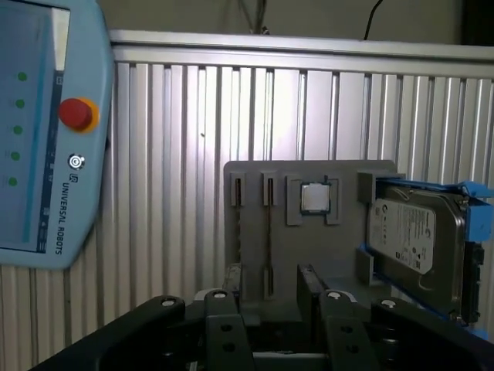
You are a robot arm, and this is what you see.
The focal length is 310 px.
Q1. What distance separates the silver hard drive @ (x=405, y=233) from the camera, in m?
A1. 0.287 m

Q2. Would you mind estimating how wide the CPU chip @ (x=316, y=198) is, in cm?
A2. 3.4 cm

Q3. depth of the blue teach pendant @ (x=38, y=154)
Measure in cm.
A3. 32.1 cm

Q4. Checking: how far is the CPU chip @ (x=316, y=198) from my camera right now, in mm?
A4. 351 mm

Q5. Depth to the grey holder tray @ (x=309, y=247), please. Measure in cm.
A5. 36.6 cm

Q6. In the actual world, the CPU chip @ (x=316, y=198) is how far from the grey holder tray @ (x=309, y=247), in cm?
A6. 6.2 cm

